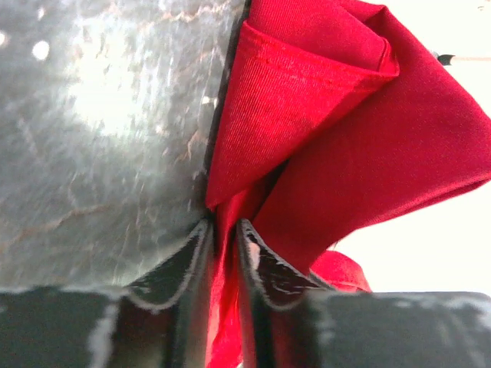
How far is it from the fingertips to the thin bright red cloth napkin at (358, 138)? Give it in meters. Digits only.

0.068

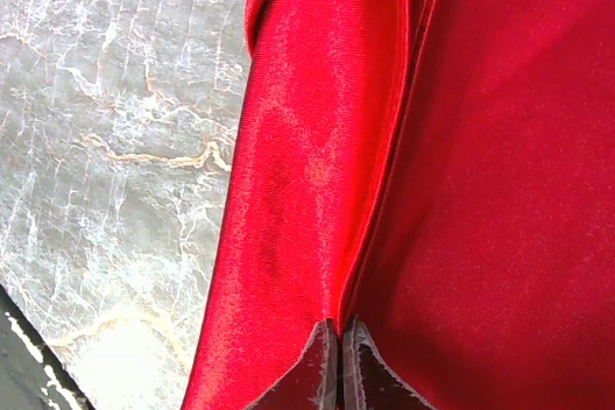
How far is it from the fingertips to the cloth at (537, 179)? Give it in meters. Digits only.

0.068

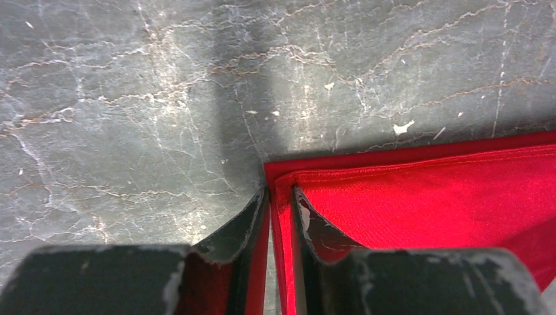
How far is it from the fingertips to the thin bright red cloth napkin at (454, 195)? Give it in meters. Digits only.

0.104

